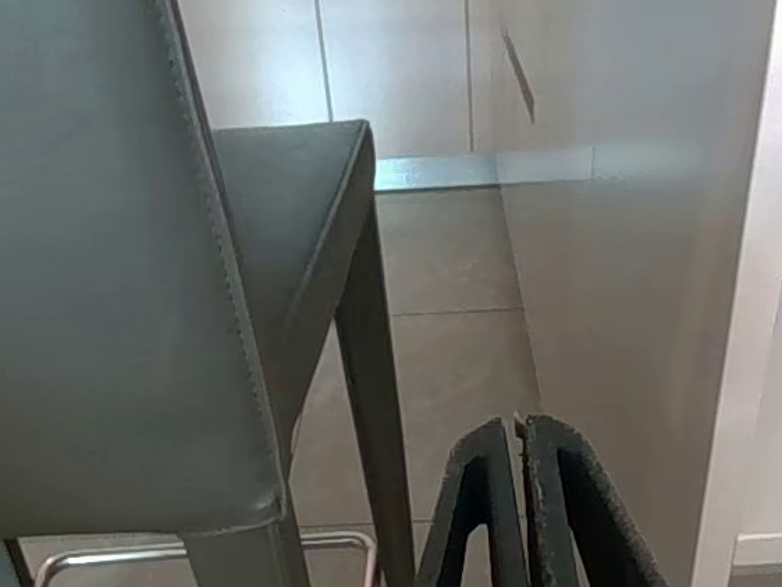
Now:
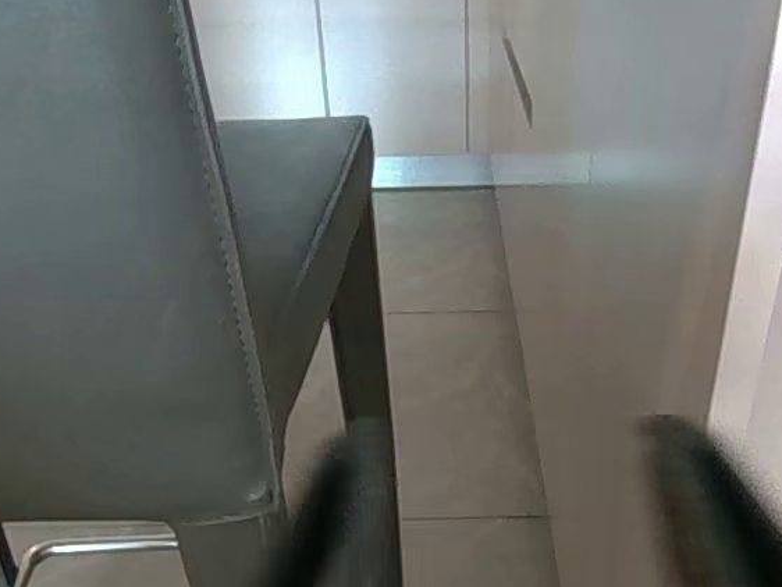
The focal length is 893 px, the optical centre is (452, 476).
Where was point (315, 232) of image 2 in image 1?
[317, 238]
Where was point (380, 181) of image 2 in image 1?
[383, 184]
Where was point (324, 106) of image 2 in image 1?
[327, 110]
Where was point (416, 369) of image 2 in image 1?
[426, 370]
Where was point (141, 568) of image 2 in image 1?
[155, 577]
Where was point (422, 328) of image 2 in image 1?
[430, 330]
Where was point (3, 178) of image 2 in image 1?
[1, 195]
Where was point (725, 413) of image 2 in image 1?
[733, 410]
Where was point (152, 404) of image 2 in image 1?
[157, 415]
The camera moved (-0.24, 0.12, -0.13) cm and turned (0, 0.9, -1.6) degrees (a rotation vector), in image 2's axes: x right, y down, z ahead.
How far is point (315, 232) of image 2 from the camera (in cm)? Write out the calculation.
Same point in image 1: (317, 238)
Lens distortion: small
Without the rotation = (317, 238) rotated by (0, -0.9, 1.6) degrees = (309, 234)
Disparity in x = 309 - 315 = -6 px, too small to triangulate
Depth ≈ 43.6 cm
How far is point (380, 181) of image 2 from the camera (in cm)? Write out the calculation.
Same point in image 1: (383, 184)
Lens distortion: small
Without the rotation = (383, 184) rotated by (0, -0.9, 1.6) degrees = (377, 182)
Disparity in x = 377 - 380 = -3 px, too small to triangulate
Depth ≈ 208.7 cm
